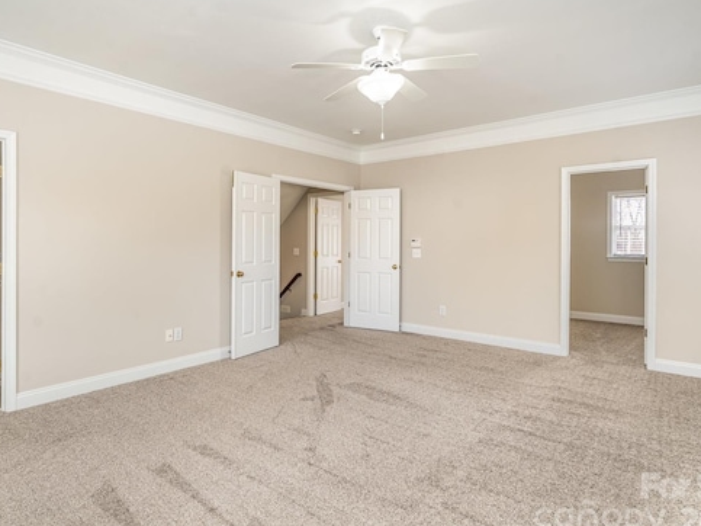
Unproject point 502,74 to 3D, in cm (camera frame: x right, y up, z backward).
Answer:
(133, 166, -378)

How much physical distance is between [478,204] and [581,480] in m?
3.77

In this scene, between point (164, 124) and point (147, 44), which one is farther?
point (164, 124)

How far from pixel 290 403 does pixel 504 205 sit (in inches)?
144

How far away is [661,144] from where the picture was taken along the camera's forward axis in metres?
4.54

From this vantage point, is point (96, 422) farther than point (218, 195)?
No

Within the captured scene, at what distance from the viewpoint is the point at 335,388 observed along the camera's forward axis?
3.92m

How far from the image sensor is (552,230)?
204 inches

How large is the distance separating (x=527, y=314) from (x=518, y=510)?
347 centimetres

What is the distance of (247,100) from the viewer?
4353 millimetres

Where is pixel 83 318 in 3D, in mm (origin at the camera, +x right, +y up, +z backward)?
(-2331, -483, -3606)

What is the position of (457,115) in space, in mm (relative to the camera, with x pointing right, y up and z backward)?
(1238, 1726, -5005)

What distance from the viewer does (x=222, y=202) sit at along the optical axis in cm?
470

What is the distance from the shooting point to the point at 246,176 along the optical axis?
188 inches

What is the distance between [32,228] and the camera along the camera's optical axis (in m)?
3.28

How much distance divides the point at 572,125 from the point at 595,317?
12.6 ft

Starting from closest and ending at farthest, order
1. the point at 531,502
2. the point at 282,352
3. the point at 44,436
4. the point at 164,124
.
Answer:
the point at 531,502 → the point at 44,436 → the point at 164,124 → the point at 282,352

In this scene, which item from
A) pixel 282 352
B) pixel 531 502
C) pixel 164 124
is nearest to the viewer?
pixel 531 502

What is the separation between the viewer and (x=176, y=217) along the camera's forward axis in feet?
14.0

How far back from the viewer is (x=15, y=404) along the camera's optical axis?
10.6ft

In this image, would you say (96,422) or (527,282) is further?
(527,282)

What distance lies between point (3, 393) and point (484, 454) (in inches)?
140

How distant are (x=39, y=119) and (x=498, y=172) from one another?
493 centimetres
